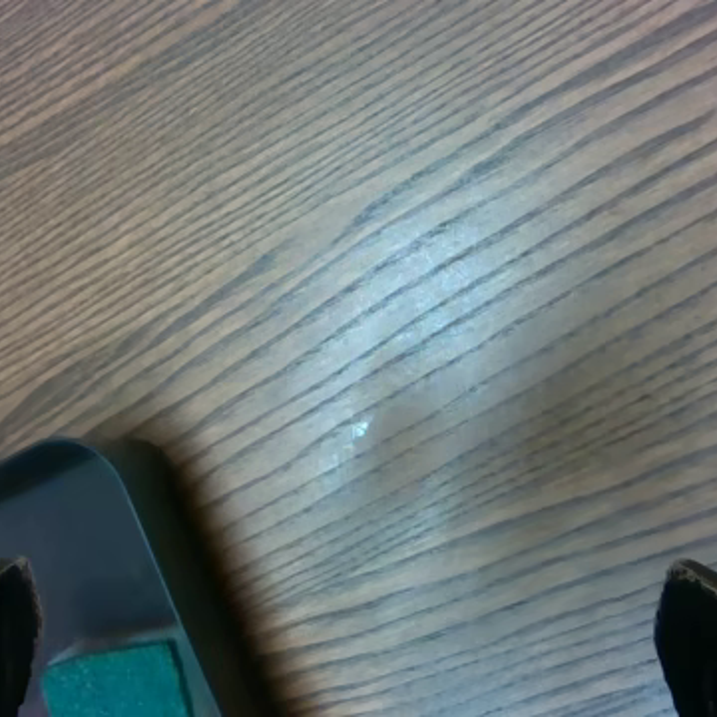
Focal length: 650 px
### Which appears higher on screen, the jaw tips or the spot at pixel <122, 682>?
In the image, the jaw tips appear higher than the spot at pixel <122, 682>.

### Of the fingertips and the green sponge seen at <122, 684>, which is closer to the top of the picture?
The fingertips are nearer the top of the picture than the green sponge seen at <122, 684>.

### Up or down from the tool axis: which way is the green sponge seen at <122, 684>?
The gripper should go down.

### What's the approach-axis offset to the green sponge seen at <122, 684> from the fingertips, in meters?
0.098 meters forward.

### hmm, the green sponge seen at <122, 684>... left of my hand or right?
I'd say left.

